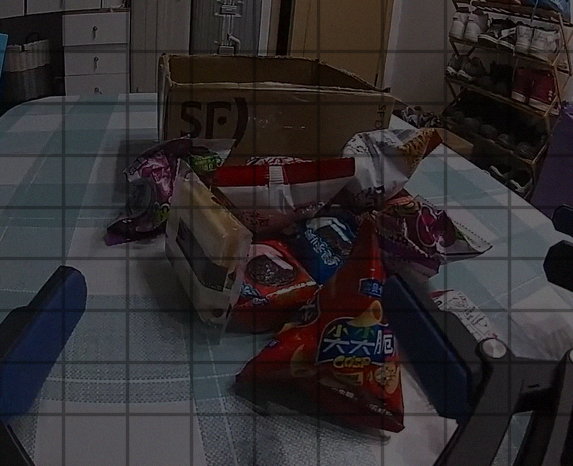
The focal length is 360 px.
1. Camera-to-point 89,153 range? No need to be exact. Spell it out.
thirty-five centimetres
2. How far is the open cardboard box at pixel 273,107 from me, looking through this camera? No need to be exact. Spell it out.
twenty-seven centimetres
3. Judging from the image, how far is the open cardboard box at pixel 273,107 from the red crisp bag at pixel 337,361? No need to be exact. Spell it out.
twenty centimetres
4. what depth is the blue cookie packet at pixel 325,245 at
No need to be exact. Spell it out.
twenty-three centimetres
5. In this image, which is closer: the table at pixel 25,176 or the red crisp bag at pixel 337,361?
the red crisp bag
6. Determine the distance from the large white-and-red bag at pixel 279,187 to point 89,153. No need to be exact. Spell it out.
twenty-six centimetres
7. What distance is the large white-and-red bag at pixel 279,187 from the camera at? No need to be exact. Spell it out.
twenty-two centimetres
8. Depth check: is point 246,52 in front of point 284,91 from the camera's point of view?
no
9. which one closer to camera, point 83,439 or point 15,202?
point 83,439
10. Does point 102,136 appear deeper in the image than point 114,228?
yes
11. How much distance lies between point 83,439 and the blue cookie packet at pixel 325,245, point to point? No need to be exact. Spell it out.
eighteen centimetres
